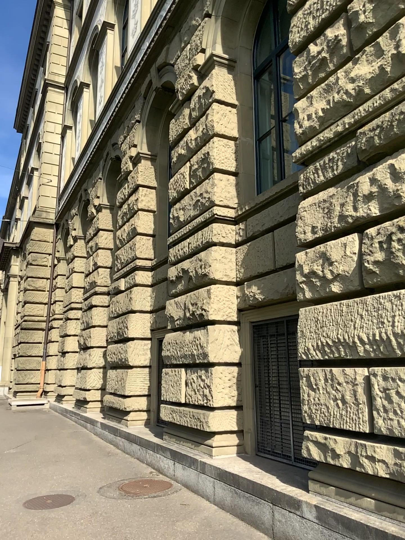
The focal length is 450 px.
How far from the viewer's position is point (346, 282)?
11.4ft

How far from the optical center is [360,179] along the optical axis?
3.50 metres

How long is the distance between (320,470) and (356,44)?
11.4 ft

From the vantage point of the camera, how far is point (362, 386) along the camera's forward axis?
3211 mm

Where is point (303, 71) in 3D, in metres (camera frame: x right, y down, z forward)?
(0.98, -1.84, 4.31)

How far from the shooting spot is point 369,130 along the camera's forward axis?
3.53 meters

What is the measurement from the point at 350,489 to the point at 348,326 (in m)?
1.18

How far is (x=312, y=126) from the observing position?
4160 millimetres

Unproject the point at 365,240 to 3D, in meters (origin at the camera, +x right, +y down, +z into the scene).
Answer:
(1.22, -0.18, 3.35)

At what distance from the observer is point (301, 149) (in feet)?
14.0

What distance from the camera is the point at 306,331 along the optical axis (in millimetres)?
3838

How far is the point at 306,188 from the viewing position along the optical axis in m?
4.27

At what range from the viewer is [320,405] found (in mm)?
3604

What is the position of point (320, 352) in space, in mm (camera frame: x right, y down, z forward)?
(964, 714, 3646)
